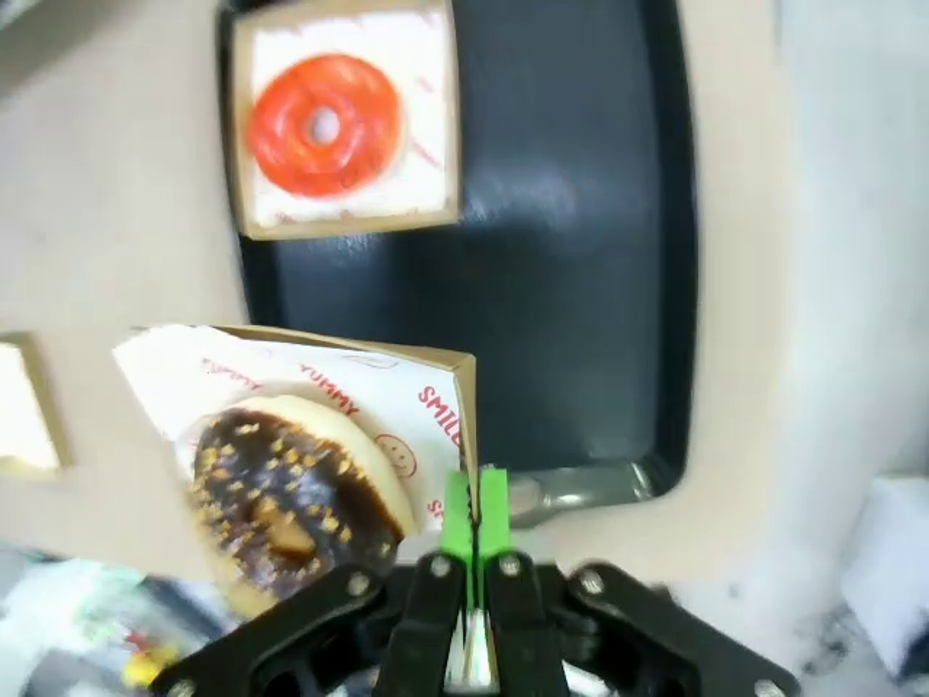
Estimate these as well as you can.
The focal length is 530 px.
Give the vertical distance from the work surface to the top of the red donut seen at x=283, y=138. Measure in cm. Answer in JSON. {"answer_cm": 4.3}
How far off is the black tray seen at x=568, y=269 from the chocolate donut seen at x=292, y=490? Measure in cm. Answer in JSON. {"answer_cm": 23.0}
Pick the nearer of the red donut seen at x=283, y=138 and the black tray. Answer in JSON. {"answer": "red donut"}
